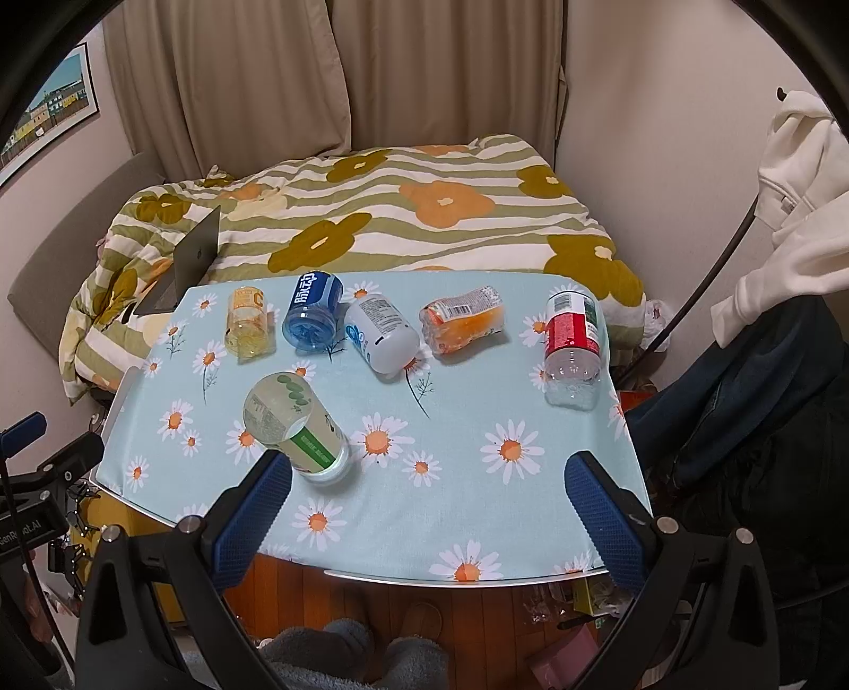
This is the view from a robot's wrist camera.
Suppose the green-labelled translucent cup @ column 297, row 424 and a cup placed at the exact middle of the image trade positions. Which way does the green-labelled translucent cup @ column 297, row 424 travel, right or left?
A. right
B. left
A
On the horizontal interval spanning the centers of the white cup @ column 380, row 331 and the yellow cup @ column 246, row 321, which end, left or right, is the white cup @ column 380, row 331 at?
A. left
B. right
B
Would pushing the yellow cup @ column 246, row 321 to the left, as seen from the camera, move it toward the orange cup @ column 461, row 318?
A. yes
B. no
B
If a zoomed-in crop is centered on the orange cup @ column 461, row 318 and I want it on the blue cup @ column 313, row 313 instead, which way do I slide the crop, right or left?
A. left
B. right
A
